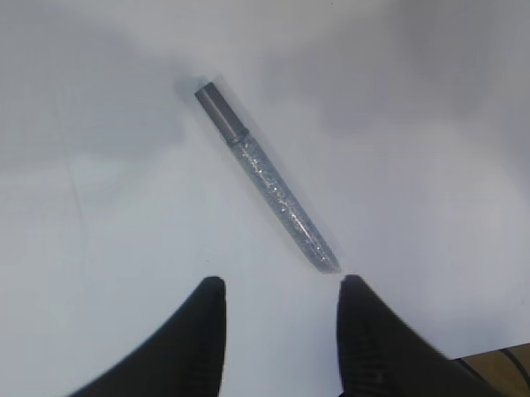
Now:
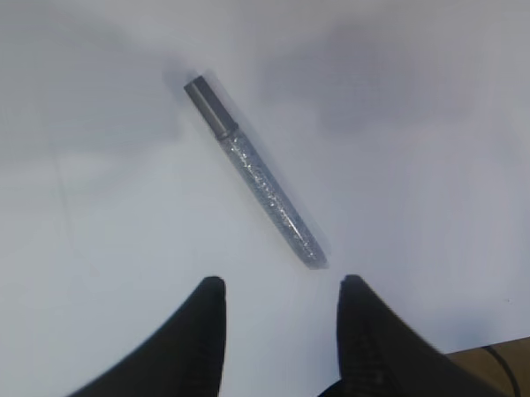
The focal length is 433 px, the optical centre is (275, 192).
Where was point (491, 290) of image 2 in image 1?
[506, 293]
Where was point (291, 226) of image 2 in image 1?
[303, 230]
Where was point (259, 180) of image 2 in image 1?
[270, 185]
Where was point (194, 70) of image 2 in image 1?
[204, 76]
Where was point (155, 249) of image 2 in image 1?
[166, 255]
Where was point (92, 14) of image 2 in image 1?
[102, 22]
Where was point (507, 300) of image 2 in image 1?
[522, 302]
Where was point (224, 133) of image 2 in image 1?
[235, 139]
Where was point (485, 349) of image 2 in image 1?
[501, 352]
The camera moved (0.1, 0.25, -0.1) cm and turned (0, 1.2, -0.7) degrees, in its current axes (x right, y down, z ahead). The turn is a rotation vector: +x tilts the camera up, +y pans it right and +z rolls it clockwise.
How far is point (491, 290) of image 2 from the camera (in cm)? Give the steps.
Same point in image 1: (506, 293)
Lens distortion: small
Corrected for the turn = (506, 293) rotated by (0, -1.2, 0.7) degrees = (493, 295)
Parallax in y = 295 - 290 = 5 px, too small to triangulate
Depth by eye ~ 30.4 cm
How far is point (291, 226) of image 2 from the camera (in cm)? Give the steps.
Same point in image 1: (303, 230)
Lens distortion: small
Corrected for the turn = (303, 230) rotated by (0, -1.2, 0.7) degrees = (293, 230)
Parallax in y = 230 - 226 = 4 px, too small to triangulate
Depth by eye ~ 24.5 cm
